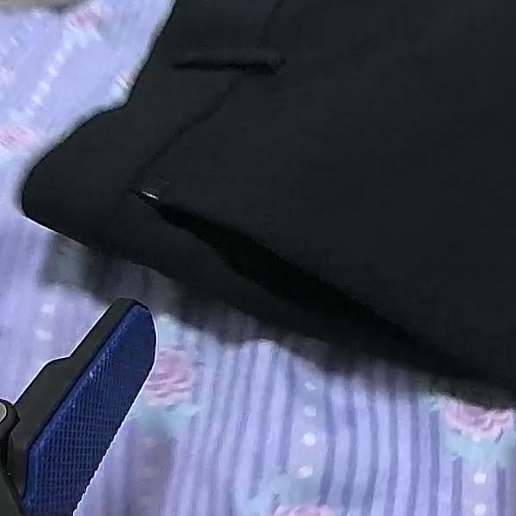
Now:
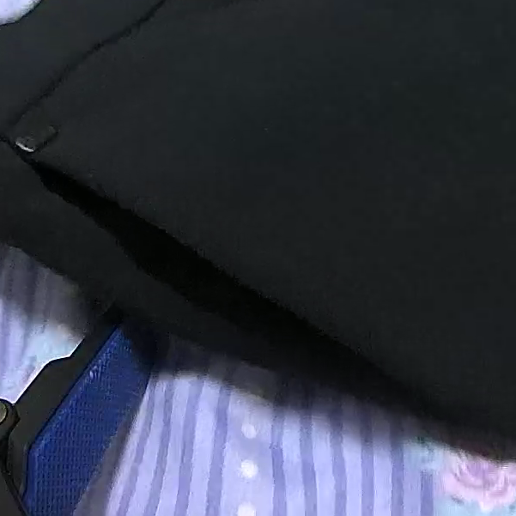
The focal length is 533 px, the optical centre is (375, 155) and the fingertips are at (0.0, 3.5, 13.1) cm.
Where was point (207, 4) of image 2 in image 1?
[266, 90]
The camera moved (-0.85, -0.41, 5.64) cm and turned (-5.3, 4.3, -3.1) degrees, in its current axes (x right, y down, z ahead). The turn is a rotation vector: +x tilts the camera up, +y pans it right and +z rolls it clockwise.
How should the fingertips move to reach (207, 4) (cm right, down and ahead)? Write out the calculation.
Same point in image 1: (266, 90)
Lens distortion: too large to triangulate
Depth ≈ 15.1 cm
Right of the camera ≈ -5.1 cm
Down from the camera ≈ -4.6 cm
From the fingertips = (right, down, depth) − fingertips = (-5.1, -4.6, 15.1) − (0.0, 3.5, 13.1) = (-5.1, -8.1, 2.0) cm
Would closing now pinch that exact spot? no
